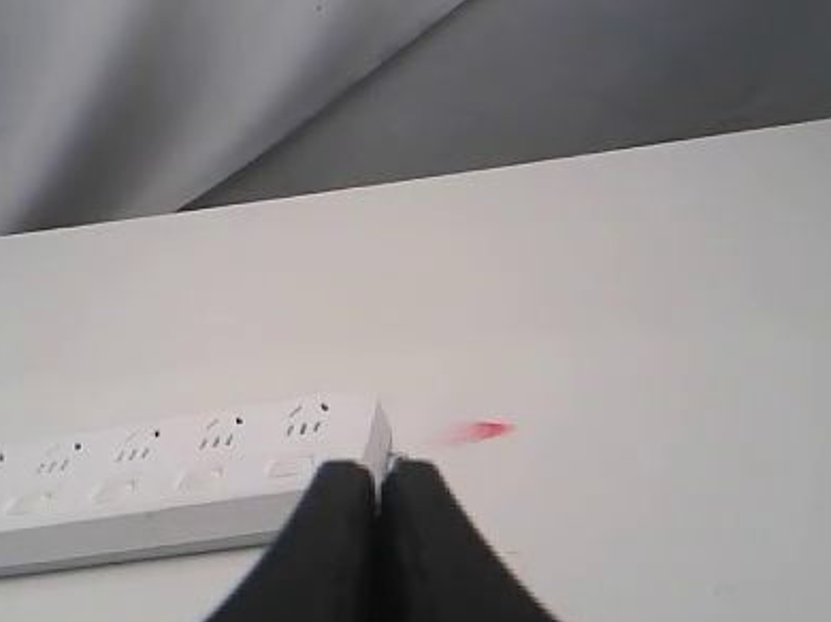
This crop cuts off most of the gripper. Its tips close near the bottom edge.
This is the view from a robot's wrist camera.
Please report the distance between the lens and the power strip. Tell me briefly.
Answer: 44.1 cm, roughly.
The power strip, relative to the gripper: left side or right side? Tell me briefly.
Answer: Left!
